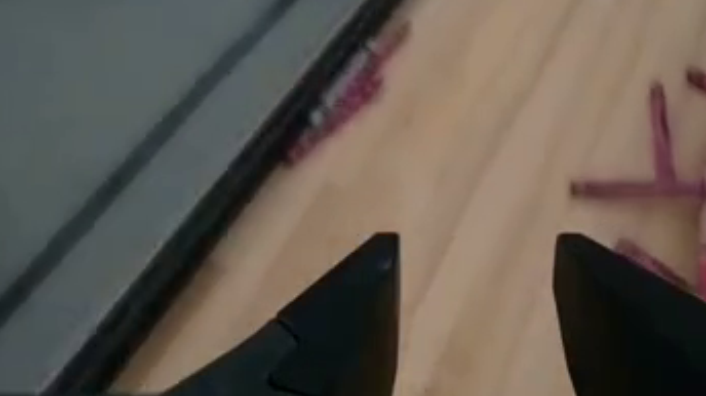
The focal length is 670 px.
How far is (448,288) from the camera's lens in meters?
0.355

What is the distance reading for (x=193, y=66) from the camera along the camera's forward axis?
6.397 ft

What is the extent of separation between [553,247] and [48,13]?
2.362 metres

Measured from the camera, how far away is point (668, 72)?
1.327ft

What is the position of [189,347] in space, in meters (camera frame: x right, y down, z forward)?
(-0.086, 0.080, 0.376)

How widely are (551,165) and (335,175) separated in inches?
5.26

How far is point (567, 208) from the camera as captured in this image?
1.199 ft

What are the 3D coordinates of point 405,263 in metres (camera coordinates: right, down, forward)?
(0.030, 0.036, 0.372)

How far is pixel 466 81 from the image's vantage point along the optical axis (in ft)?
1.459

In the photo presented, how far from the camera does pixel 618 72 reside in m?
0.414

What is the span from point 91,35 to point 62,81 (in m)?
0.207

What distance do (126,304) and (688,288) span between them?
11.69 inches

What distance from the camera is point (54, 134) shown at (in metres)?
1.907

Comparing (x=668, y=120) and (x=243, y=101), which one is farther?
(x=243, y=101)

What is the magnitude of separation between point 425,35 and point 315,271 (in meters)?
0.204

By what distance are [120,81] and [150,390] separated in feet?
5.816

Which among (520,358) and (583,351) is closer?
(583,351)

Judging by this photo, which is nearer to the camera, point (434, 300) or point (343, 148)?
point (434, 300)

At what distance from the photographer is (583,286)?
0.090m

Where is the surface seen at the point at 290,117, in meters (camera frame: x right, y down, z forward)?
(-0.040, -0.053, 0.444)

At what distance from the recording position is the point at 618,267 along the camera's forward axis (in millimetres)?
89

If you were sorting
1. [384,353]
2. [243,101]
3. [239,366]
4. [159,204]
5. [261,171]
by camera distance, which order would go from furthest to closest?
[243,101]
[159,204]
[261,171]
[384,353]
[239,366]

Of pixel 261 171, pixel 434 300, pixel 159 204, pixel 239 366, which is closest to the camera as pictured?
pixel 239 366
